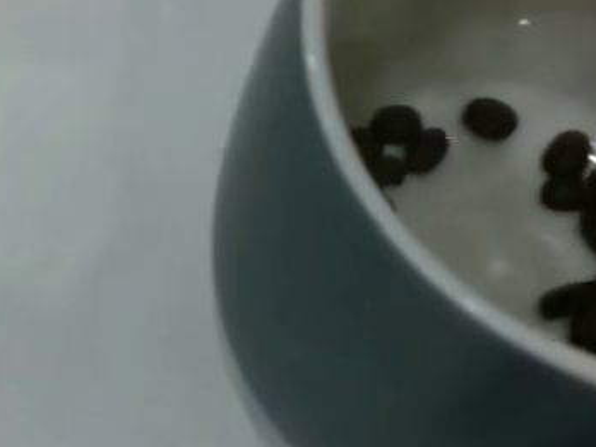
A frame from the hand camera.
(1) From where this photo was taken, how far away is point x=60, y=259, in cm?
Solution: 18.7 centimeters
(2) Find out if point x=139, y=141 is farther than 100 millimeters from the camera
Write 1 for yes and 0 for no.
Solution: 1
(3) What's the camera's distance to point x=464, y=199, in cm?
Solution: 20.2 centimeters
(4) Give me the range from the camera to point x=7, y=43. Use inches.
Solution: 7.9 inches
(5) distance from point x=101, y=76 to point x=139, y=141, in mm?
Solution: 15 millimeters
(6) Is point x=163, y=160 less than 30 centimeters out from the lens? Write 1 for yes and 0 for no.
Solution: 1
